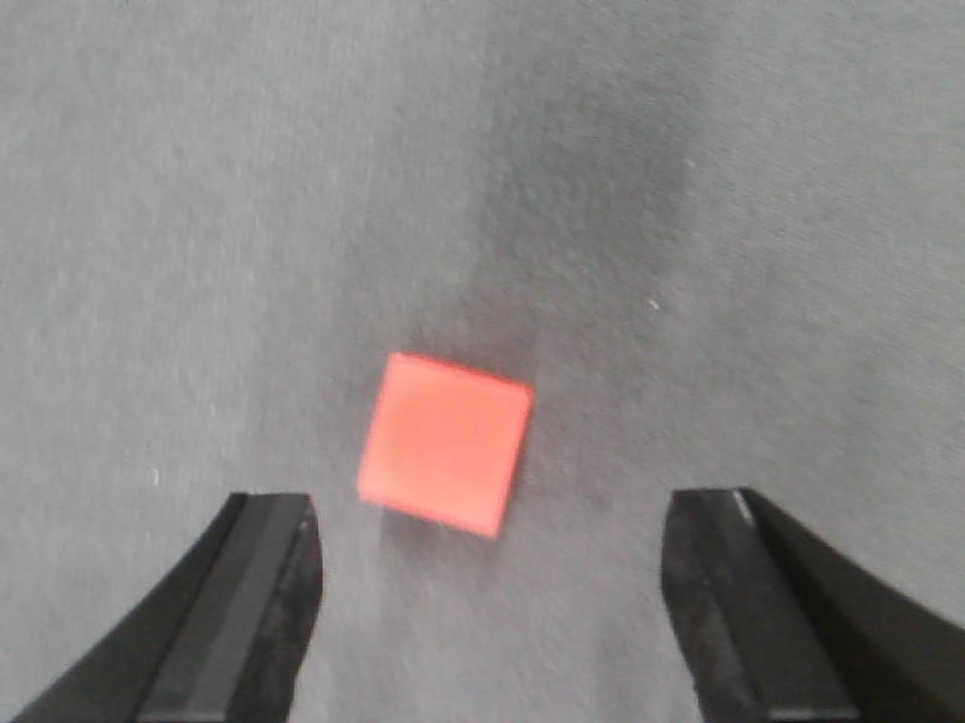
In camera coordinates, the small matte red magnetic block at (447, 430) has a depth of 0.178 m.
Width-wise, the small matte red magnetic block at (447, 430) comes in at 0.036 m.
